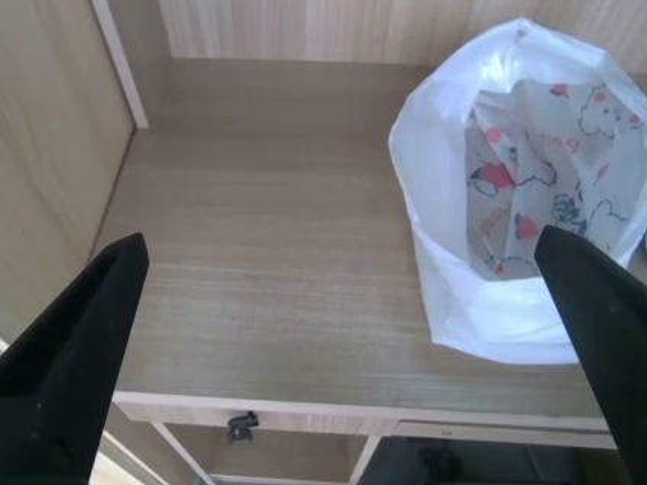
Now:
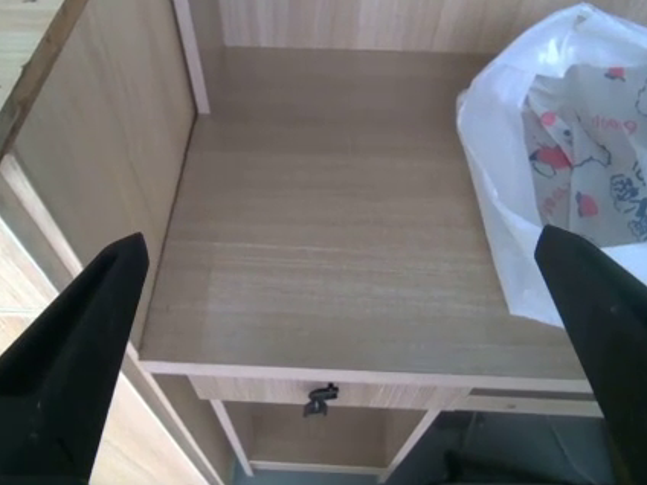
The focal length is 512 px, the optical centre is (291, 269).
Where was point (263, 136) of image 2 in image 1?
[201, 151]
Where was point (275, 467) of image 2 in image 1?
[239, 480]
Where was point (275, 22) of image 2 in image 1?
[221, 33]
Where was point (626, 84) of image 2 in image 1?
[569, 101]
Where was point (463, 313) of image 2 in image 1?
[386, 340]
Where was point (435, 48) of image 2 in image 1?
[386, 59]
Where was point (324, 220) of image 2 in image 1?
[253, 240]
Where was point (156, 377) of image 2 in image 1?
hidden
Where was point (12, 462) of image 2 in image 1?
on the gripper
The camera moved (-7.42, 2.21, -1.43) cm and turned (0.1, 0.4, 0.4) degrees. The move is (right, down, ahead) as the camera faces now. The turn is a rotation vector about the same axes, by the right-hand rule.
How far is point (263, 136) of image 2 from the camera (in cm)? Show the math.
In image 1: (201, 151)
Lens distortion: small
With the camera's turn undone = (201, 151) rotated by (-0.1, -0.4, -0.4) degrees = (197, 152)
Parallax in x = 197 - 263 = -66 px
Pixels from centre = 197 - 291 = -94 px
Depth = (focal length * move right - pixels from centre * move ahead) / parallax = (512 * (-7.42) - (-94) * (-1.43)) / (-66) = (-3799.04 - 134.42) / (-66) = -3933.46 / (-66) = 59.6 cm
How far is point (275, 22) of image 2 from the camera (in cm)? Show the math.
In image 1: (221, 33)
Lens distortion: small
With the camera's turn undone = (221, 33) rotated by (-0.1, -0.4, -0.4) degrees = (216, 34)
Parallax in x = 216 - 275 = -59 px
Pixels from centre = 216 - 291 = -75 px
Depth = (focal length * move right - pixels from centre * move ahead) / parallax = (512 * (-7.42) - (-75) * (-1.43)) / (-59) = (-3799.04 - 107.25) / (-59) = -3906.29 / (-59) = 66.2 cm
